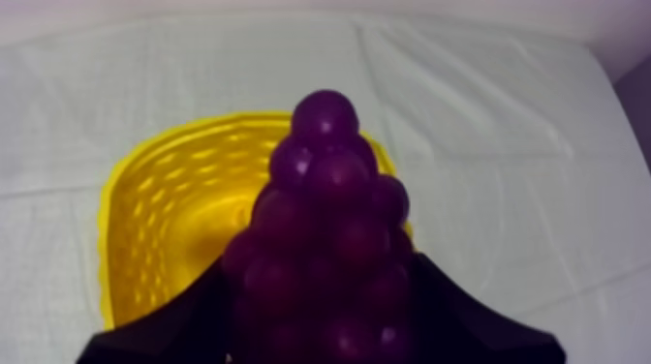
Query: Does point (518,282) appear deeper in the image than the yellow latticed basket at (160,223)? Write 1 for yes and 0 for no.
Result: 1
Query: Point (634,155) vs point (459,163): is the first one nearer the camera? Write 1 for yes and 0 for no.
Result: 0
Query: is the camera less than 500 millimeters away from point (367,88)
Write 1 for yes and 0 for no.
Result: 1
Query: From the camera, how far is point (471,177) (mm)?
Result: 367
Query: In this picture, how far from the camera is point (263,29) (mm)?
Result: 378
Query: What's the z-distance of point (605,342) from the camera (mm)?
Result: 334
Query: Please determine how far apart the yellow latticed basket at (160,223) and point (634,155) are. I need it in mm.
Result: 641
